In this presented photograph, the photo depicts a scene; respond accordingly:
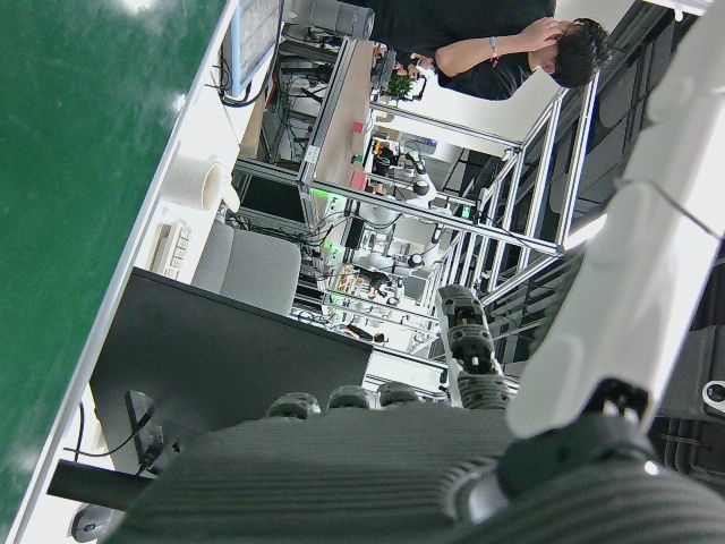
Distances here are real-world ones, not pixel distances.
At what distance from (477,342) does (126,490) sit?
549mm

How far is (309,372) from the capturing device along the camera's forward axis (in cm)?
51.6

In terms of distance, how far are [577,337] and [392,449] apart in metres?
0.035

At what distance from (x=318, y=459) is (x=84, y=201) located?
16.3cm

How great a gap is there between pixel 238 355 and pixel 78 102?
370mm

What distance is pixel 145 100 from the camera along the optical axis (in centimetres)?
22.4

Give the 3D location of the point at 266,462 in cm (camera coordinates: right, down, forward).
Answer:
(-1.6, 3.0, 8.4)

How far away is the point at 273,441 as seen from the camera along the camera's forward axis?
91mm

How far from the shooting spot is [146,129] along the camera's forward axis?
9.11 inches

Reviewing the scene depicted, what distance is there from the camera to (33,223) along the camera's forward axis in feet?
0.574

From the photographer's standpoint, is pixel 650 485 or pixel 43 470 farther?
pixel 43 470

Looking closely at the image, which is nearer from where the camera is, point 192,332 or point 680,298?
point 680,298

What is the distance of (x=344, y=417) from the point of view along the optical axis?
101 mm

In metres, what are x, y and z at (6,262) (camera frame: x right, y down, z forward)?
(-0.114, -0.004, 0.167)

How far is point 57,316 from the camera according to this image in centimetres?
20.3

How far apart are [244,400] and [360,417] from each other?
493mm

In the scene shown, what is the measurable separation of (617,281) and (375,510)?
1.87 inches

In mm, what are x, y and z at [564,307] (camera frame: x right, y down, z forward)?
(31, 5, 80)

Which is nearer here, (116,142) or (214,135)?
(116,142)

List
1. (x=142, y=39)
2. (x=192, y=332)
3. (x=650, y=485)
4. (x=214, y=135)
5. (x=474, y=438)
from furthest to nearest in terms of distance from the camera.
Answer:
(x=214, y=135)
(x=192, y=332)
(x=142, y=39)
(x=474, y=438)
(x=650, y=485)

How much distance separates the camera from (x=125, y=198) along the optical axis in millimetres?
228

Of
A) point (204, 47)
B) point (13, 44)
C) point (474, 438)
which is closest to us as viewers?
point (474, 438)

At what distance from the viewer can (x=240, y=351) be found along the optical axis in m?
0.521
